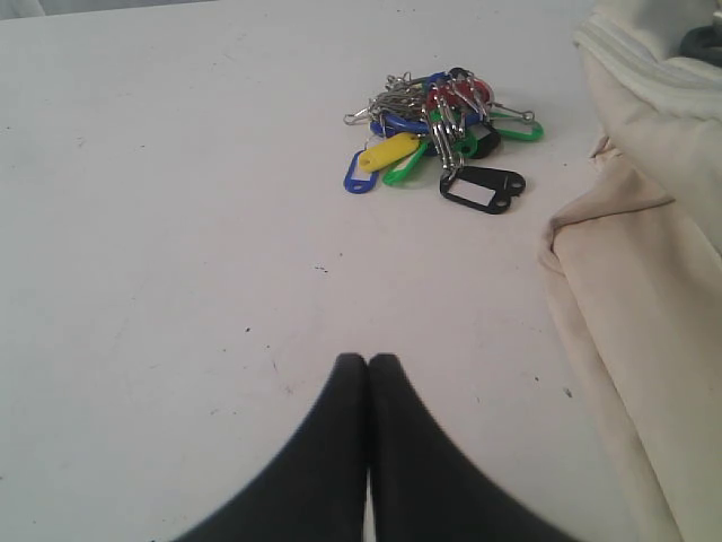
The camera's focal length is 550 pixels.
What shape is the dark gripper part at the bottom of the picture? Triangular, pointing upward
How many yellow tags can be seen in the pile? One yellow tag
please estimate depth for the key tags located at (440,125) about 0.388 m
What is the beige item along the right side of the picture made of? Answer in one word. Fabric
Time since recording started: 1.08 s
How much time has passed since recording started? 1.08 seconds have passed since recording started.
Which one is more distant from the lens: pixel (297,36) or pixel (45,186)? pixel (297,36)
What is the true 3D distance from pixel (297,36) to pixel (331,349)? about 0.391 m
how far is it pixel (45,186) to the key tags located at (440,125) about 0.290 m
